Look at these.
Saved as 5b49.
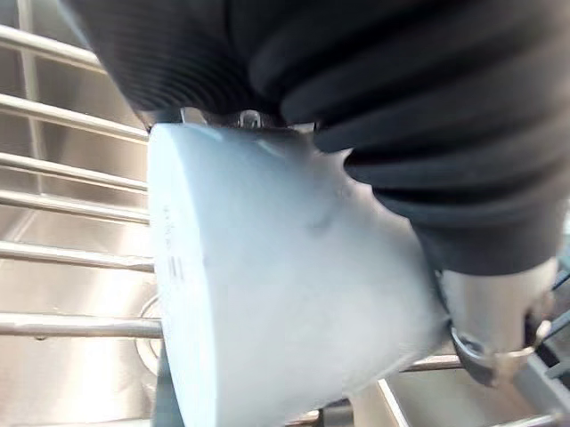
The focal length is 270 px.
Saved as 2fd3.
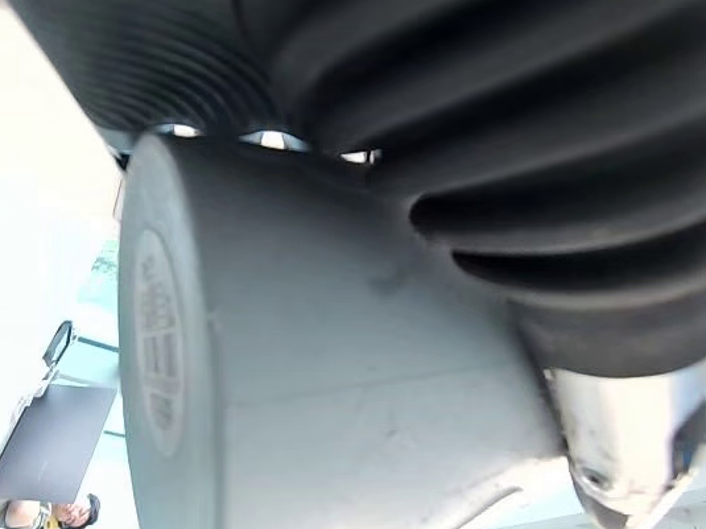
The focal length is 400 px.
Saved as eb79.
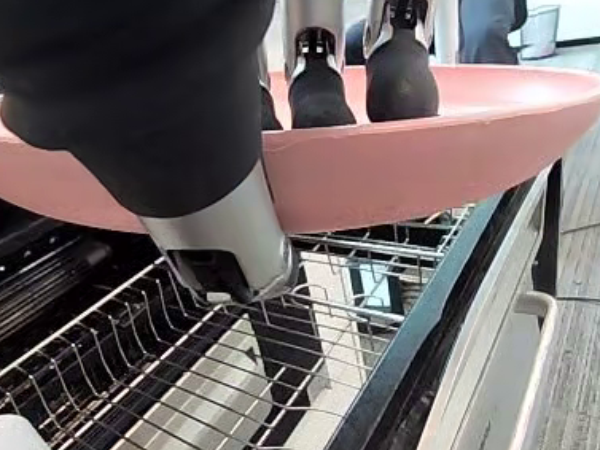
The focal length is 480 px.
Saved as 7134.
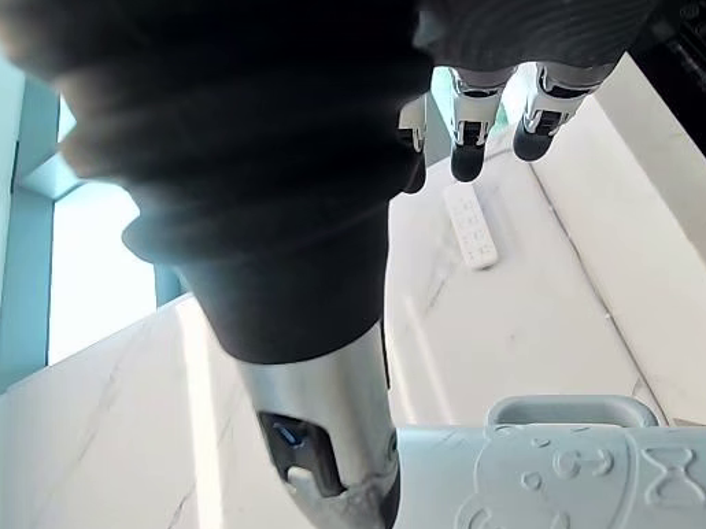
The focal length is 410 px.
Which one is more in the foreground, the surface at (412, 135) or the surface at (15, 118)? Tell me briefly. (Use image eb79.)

The nearer one is the surface at (15, 118).

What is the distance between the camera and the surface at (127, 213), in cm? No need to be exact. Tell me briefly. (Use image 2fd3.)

Approximately 8 cm.

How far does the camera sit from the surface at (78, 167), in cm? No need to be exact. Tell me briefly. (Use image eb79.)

It's about 9 cm away.

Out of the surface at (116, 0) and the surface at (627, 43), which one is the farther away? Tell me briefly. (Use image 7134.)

The surface at (627, 43) is further.

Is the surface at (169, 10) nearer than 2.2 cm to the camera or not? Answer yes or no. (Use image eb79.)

No

